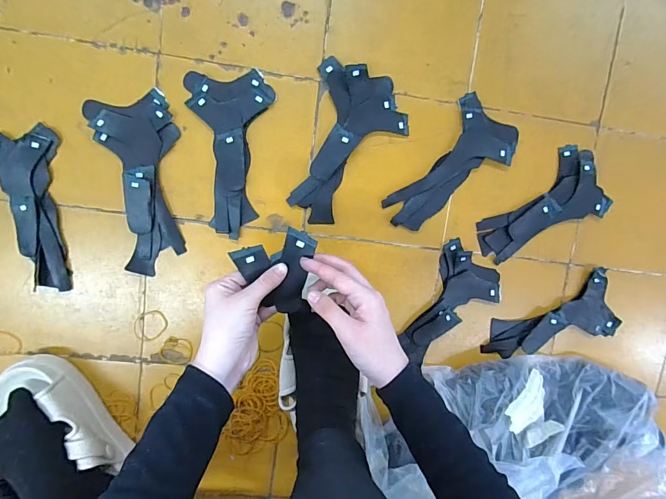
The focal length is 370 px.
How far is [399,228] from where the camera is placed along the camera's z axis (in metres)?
0.52

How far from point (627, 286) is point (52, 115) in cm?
81.0

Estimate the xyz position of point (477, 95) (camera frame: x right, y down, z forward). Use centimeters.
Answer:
(19.7, -21.0, 50.5)

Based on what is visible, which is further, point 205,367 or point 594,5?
point 594,5

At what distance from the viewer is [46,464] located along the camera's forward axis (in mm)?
432

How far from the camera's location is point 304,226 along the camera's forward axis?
504mm

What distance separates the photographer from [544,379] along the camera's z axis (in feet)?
1.80

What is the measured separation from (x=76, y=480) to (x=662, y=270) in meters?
0.86

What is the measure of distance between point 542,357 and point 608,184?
27.0cm

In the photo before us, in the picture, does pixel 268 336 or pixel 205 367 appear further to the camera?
pixel 268 336

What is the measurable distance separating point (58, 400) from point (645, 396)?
0.78m

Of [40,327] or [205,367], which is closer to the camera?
[205,367]

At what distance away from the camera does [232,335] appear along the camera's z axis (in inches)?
13.57

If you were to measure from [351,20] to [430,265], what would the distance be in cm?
34.1

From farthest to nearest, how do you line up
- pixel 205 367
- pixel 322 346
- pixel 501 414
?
pixel 501 414
pixel 322 346
pixel 205 367

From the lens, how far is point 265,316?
1.330ft

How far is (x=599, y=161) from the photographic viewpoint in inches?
20.80

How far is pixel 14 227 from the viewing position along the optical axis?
1.509ft

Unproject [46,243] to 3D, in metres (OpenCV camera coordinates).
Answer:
(-0.360, -0.008, 0.466)

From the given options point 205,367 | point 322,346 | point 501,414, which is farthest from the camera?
point 501,414

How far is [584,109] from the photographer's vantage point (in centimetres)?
52.3

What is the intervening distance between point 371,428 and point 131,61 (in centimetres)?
55.3

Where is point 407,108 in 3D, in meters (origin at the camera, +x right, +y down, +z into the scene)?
(0.099, -0.189, 0.496)
